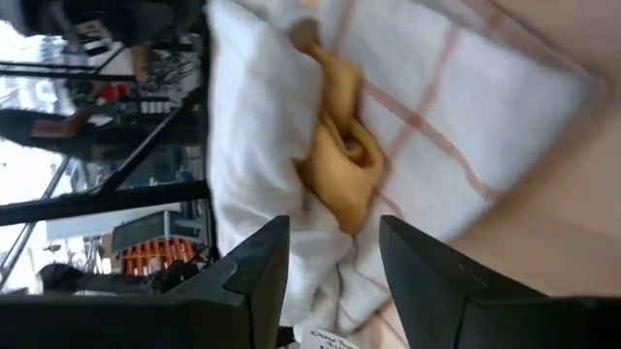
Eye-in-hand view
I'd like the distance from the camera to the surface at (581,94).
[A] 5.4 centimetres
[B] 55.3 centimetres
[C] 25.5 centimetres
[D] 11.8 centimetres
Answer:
D
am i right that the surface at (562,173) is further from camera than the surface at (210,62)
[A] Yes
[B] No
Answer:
B
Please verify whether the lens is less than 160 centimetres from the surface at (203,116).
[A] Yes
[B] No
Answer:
A
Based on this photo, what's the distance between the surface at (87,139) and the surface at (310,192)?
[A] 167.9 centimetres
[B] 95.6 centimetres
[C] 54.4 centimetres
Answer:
A
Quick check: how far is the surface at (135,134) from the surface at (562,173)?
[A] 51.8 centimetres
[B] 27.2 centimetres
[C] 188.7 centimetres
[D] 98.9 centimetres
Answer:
C
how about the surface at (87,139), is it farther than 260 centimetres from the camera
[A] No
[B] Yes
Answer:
A
